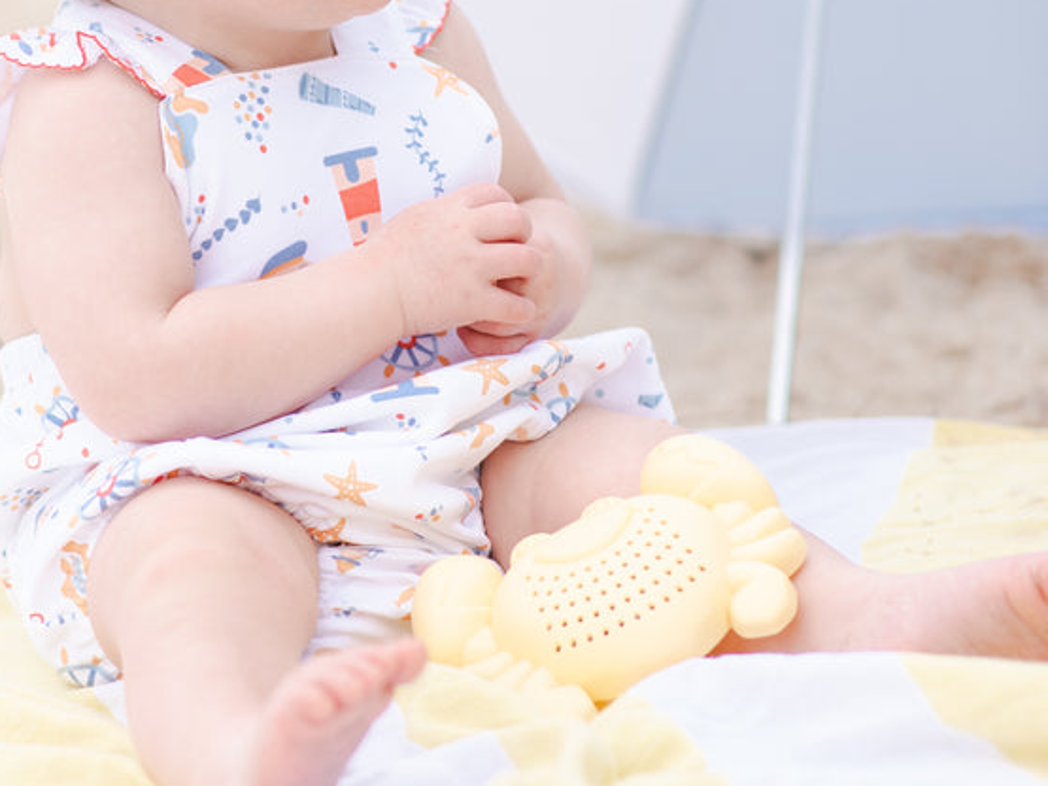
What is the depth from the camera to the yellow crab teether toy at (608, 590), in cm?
154.0
